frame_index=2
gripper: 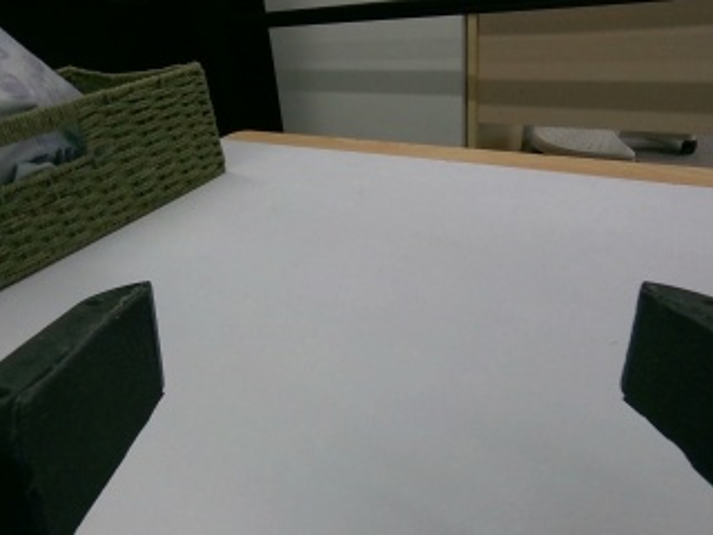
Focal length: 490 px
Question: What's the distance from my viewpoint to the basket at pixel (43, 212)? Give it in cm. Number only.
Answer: 39.1

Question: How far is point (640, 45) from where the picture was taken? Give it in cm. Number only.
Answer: 123.9

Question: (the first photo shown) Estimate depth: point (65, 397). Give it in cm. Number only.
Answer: 6.5

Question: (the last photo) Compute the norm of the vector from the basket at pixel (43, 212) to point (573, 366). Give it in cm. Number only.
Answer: 40.7

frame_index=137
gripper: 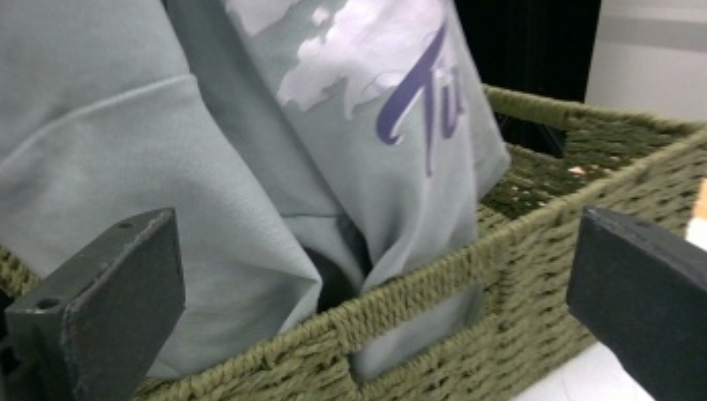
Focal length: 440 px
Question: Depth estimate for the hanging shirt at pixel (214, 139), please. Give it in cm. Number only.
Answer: 14.1

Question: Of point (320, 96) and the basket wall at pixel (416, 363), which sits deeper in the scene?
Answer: basket wall at pixel (416, 363)

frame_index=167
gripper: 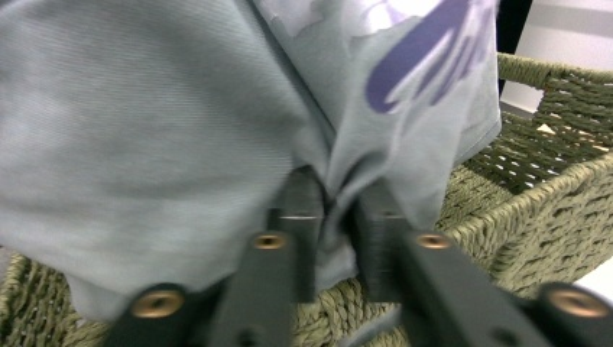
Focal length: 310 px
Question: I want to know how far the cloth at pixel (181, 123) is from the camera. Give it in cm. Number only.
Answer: 9.0

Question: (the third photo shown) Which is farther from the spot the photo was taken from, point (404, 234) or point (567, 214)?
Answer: point (567, 214)

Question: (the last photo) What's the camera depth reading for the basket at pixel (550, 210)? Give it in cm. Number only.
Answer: 12.0

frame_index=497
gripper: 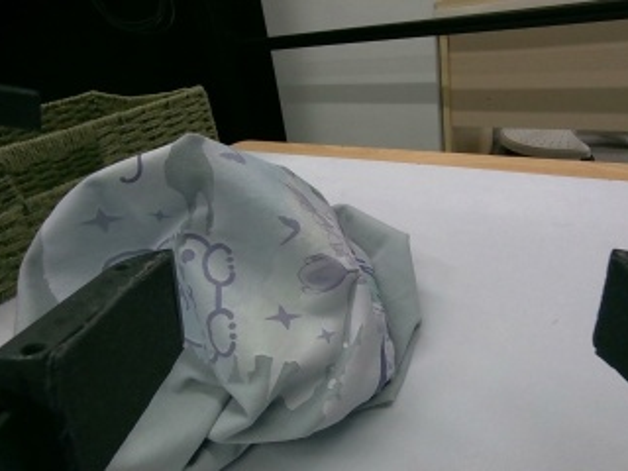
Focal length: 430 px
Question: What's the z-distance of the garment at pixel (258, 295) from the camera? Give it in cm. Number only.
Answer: 20.0

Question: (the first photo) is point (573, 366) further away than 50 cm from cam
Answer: no

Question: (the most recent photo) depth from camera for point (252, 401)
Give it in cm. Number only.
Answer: 18.5

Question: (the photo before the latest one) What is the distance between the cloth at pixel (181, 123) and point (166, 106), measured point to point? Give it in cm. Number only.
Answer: 0.6

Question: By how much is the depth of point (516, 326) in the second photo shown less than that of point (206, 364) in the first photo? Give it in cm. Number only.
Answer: 5.6

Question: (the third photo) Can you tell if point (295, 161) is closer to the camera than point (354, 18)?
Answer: no

